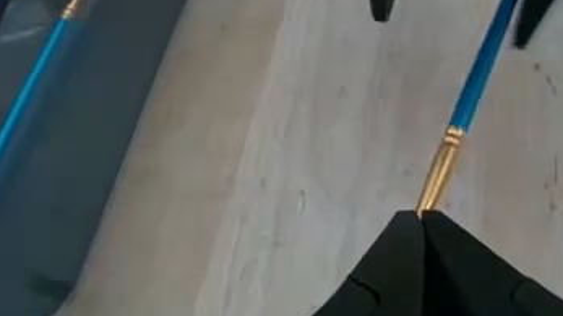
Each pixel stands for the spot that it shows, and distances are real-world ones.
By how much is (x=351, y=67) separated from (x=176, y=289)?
0.352 ft

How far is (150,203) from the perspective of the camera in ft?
0.691

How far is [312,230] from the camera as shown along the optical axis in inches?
7.39

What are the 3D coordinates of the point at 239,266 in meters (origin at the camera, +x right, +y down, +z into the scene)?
(-0.014, 0.038, 0.189)

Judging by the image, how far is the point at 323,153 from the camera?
0.657 ft

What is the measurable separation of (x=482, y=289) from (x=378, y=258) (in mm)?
18

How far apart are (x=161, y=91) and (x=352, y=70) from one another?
83 millimetres

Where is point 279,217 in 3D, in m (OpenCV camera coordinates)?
(0.000, 0.022, 0.193)

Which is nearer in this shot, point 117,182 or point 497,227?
point 497,227

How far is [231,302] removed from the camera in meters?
0.184

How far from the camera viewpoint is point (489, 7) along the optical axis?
0.210 m

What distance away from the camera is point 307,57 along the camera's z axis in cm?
22.2

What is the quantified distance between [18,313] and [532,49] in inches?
8.17

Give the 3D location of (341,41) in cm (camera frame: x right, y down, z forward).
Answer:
(2.6, -5.0, 22.2)

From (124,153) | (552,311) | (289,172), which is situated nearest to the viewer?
(552,311)

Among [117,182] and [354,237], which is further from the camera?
[117,182]

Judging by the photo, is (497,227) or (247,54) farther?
(247,54)

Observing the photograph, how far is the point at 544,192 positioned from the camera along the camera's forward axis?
17.0cm

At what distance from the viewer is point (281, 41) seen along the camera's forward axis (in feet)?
0.755

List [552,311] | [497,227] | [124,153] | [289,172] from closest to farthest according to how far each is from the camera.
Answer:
[552,311], [497,227], [289,172], [124,153]

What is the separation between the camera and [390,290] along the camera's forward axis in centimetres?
7.0

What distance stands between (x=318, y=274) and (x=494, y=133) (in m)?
0.081

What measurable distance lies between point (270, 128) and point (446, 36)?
3.23 inches
